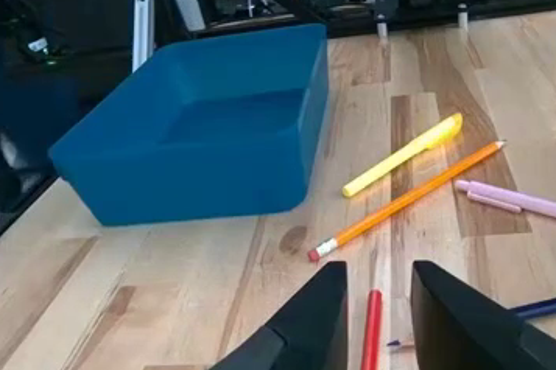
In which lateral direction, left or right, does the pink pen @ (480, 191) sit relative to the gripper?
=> right
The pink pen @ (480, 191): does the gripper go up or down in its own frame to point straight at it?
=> down
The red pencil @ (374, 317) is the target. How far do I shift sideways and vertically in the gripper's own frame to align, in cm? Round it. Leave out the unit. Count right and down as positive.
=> [1, 10]
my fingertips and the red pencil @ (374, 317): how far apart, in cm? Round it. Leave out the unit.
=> 17
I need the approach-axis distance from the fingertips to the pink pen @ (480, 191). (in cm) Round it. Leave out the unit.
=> 23
